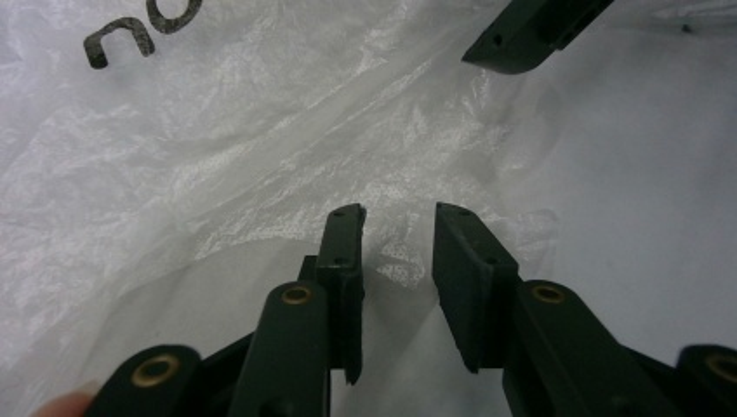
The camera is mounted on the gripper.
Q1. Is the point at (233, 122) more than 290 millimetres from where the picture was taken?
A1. no

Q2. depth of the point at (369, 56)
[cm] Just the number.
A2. 14.8

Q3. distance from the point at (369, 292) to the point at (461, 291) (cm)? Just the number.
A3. 3.5

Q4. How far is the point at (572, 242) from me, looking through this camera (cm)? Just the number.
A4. 11.6

